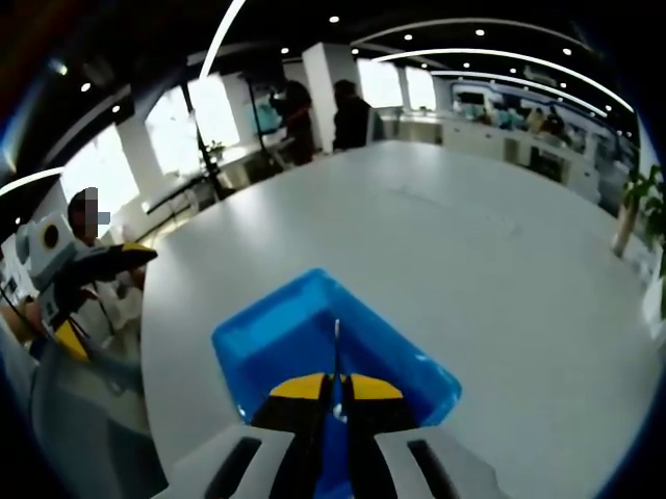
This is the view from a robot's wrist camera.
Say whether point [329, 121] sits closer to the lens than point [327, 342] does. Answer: no
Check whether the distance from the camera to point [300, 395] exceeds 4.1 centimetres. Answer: yes
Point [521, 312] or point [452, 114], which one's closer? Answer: point [521, 312]
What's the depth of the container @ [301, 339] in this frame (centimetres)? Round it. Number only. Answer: 21
